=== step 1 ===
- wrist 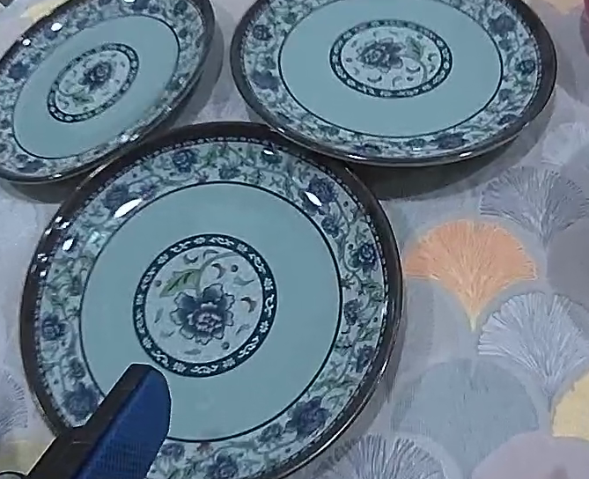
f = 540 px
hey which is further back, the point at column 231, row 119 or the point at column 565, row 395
point at column 231, row 119

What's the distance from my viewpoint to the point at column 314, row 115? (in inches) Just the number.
10.5

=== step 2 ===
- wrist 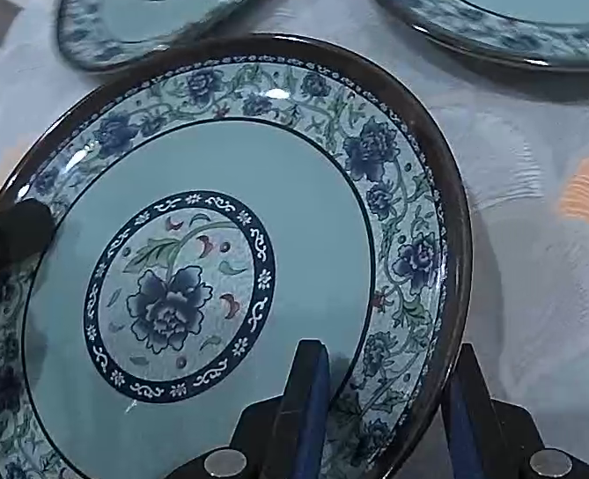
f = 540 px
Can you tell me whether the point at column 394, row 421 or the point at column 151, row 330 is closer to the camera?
point at column 394, row 421

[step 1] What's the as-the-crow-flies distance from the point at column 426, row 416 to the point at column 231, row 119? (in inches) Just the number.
7.2

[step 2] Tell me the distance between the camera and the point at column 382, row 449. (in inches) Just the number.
4.3

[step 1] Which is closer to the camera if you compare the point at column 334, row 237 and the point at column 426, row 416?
point at column 426, row 416

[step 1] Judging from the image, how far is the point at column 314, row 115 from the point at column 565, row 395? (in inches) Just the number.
6.9

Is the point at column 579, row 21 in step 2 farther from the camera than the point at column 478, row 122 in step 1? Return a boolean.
False

